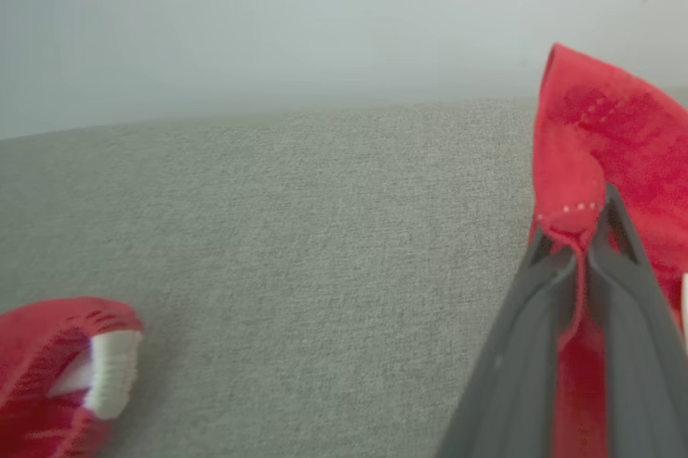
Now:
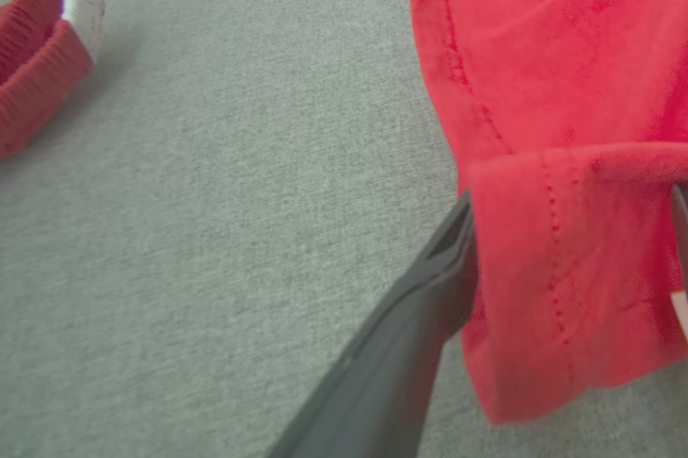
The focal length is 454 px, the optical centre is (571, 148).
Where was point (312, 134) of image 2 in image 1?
out of view
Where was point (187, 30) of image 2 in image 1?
[242, 346]
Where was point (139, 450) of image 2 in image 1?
out of view
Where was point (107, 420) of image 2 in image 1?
out of view
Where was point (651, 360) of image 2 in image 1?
out of view
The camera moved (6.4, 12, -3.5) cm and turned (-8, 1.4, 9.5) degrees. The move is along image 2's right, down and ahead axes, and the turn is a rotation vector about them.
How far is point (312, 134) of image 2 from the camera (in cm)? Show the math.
In image 1: out of view, so can't triangulate
Depth ≈ 15.3 cm
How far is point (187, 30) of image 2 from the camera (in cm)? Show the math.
In image 1: (242, 346)
Lens distortion: too large to triangulate
Depth ≈ 19.9 cm
